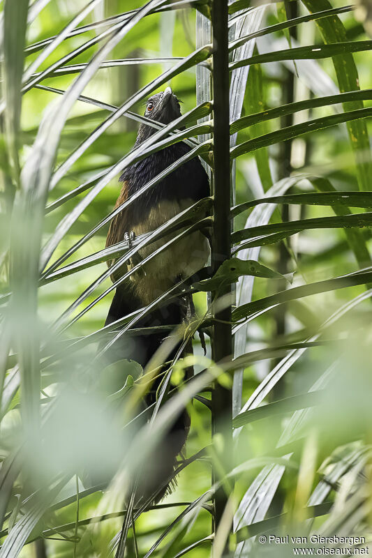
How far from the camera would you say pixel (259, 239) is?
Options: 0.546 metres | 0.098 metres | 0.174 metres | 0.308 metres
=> 0.546 metres
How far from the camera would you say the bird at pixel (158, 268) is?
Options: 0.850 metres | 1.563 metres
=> 0.850 metres
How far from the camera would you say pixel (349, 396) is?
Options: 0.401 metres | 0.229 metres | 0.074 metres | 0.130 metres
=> 0.401 metres
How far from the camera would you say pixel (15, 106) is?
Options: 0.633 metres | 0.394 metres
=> 0.394 metres
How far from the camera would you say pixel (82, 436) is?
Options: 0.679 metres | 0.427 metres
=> 0.427 metres
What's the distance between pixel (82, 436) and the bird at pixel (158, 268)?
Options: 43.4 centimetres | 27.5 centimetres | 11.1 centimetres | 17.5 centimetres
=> 43.4 centimetres
